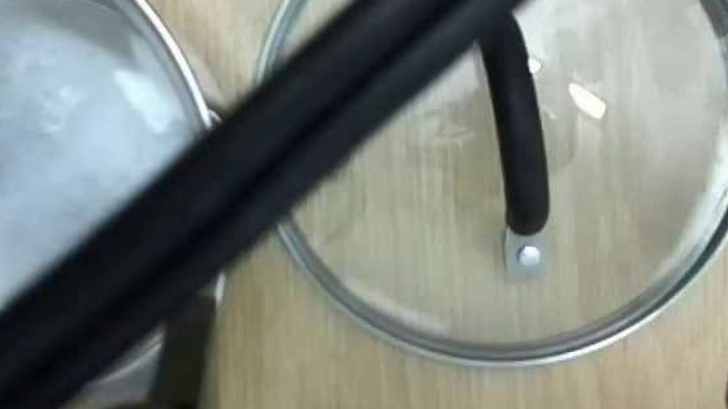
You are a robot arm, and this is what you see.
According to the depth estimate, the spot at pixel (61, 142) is 13.4 in from the camera.
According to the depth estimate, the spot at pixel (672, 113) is 13.1 in from the camera.
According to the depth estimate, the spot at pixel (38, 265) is 13.6 in from the camera.
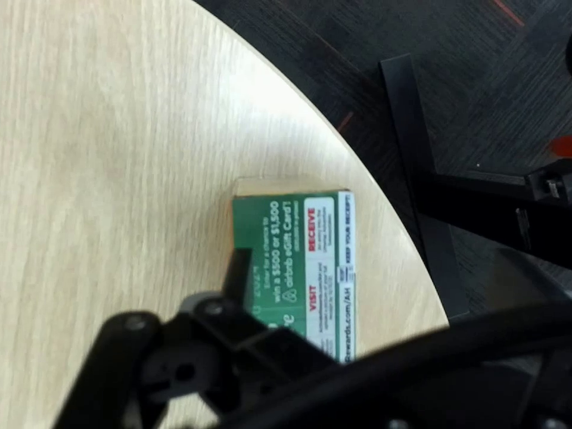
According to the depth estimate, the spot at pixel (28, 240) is 11.2 in from the camera.
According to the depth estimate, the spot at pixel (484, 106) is 41.8 in from the camera.
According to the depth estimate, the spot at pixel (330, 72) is 39.5 in from the camera.
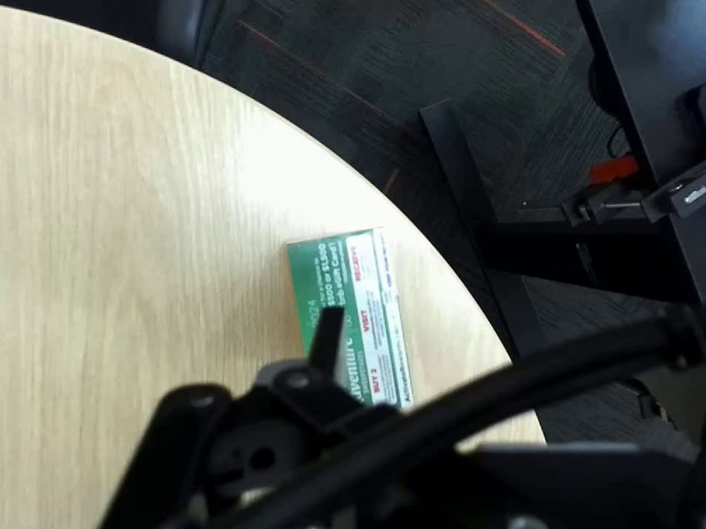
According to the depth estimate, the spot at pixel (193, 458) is 3.6 in from the camera.
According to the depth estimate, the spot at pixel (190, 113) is 14.3 in from the camera.
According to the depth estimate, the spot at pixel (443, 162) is 42.3 in from the camera.
